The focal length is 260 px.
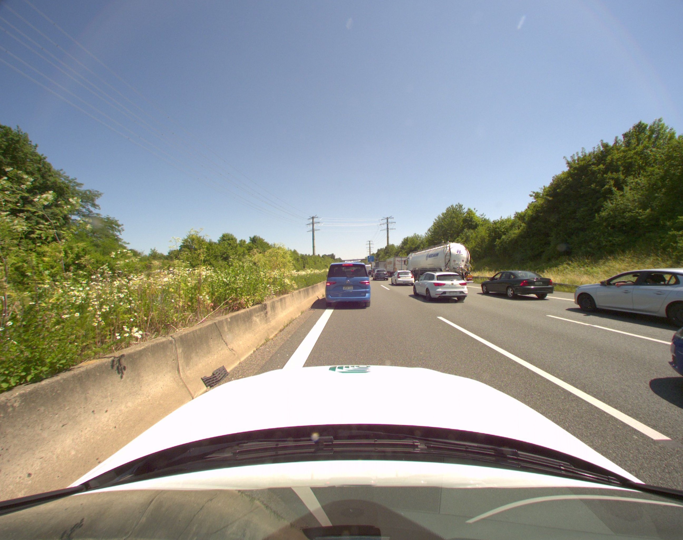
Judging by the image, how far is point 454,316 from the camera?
328 inches

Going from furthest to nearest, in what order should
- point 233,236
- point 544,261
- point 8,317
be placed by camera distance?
point 233,236 → point 544,261 → point 8,317

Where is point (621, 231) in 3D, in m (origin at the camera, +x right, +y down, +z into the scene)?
(21.98, -2.93, 20.40)

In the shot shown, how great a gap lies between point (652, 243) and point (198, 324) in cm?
2718

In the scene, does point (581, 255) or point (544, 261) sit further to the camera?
point (544, 261)

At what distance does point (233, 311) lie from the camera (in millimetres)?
4830

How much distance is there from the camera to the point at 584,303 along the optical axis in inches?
348

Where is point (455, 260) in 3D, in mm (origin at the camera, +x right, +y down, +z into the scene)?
(8964, -675, 20879)

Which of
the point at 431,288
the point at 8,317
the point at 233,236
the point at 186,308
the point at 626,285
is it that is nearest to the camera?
the point at 8,317

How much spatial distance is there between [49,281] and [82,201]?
2.82ft

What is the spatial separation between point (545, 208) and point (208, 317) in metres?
32.9

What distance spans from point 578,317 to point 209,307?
32.4 feet

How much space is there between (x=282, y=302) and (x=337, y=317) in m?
1.85

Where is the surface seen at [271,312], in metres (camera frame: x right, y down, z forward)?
(-1.88, 1.10, 6.42)

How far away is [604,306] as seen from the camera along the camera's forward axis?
8.17m

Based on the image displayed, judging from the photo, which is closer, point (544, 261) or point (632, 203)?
point (632, 203)

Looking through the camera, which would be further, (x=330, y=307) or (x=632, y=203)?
(x=632, y=203)

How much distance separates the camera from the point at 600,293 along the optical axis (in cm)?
823

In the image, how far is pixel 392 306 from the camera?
10.8 m

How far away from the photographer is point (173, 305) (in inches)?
149

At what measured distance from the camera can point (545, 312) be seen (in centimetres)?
855

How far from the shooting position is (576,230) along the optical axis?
24101mm

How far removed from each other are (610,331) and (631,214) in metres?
22.1
